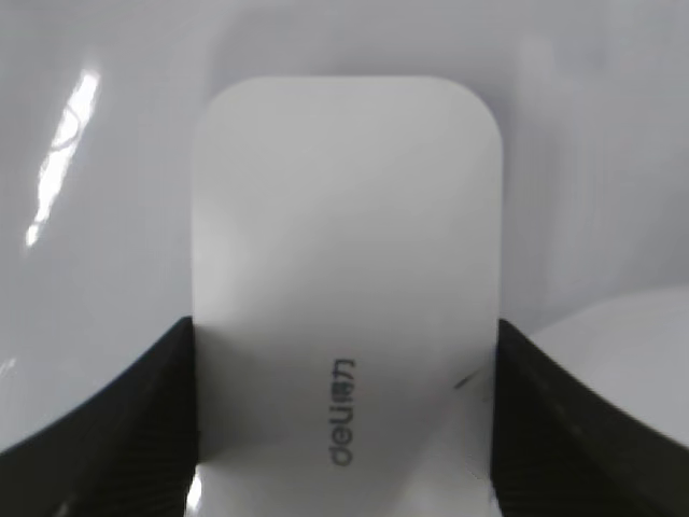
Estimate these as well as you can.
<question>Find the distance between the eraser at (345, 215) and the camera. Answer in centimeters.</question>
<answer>10 cm</answer>
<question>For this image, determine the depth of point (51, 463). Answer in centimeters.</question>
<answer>7 cm</answer>
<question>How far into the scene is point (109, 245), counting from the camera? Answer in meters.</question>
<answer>0.14 m</answer>
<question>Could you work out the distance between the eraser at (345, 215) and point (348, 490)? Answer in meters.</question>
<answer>0.06 m</answer>
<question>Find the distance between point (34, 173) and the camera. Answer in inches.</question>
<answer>5 in</answer>
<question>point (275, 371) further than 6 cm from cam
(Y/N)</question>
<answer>Y</answer>
